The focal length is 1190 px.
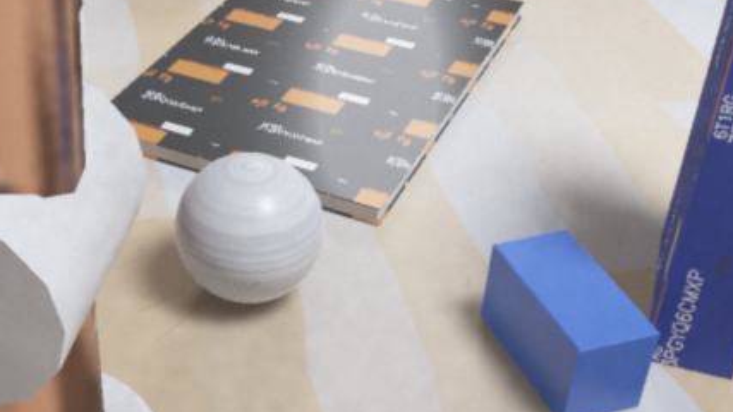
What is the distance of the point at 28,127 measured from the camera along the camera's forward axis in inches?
12.03

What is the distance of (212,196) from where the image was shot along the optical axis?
0.498 metres

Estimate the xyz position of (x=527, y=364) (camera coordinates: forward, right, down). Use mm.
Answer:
(506, 66, 66)

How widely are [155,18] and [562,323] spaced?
1.263ft

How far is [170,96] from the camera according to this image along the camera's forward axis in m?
0.654

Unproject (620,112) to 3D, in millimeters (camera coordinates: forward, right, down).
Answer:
(692, 141, -53)

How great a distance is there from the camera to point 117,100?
0.647 meters

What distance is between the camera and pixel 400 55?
27.84 inches

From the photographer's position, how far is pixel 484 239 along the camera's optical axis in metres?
0.587

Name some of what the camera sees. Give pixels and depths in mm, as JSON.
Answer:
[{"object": "ball", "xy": [249, 227], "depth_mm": 492}, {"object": "block", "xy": [567, 327], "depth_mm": 475}]

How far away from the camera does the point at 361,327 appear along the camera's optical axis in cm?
52.8

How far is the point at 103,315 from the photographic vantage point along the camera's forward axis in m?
0.521
